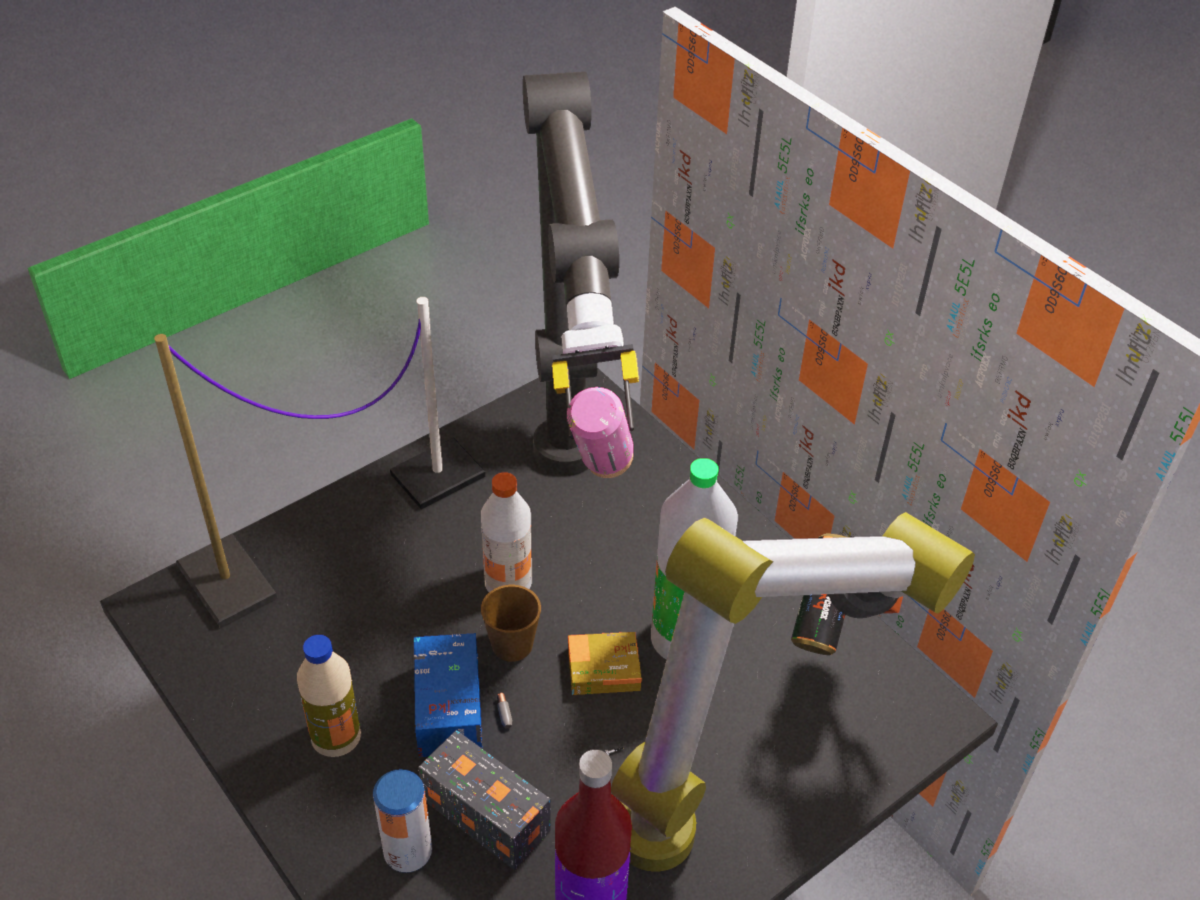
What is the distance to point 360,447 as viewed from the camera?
2.81 m

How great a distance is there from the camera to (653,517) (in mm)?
1904

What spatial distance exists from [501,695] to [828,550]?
0.54m

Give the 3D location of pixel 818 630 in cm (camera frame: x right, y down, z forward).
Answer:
(24.9, 20.6, 159.6)

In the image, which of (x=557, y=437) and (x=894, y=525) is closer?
(x=894, y=525)

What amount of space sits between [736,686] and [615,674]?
15.2 centimetres

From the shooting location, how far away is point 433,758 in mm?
1557

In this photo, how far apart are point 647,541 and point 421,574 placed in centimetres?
30.3

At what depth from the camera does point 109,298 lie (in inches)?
112.82

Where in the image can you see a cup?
(511, 616)

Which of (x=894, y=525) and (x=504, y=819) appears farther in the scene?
(x=504, y=819)

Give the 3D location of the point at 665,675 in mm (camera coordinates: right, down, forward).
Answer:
(65, 224, 1389)

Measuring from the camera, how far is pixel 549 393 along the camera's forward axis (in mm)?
1878

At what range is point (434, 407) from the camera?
1.84 m

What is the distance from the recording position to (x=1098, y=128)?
366.9 centimetres

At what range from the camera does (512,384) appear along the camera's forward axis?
2.95 m

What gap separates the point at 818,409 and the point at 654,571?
32.8 cm

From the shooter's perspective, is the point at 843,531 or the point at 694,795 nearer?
the point at 694,795
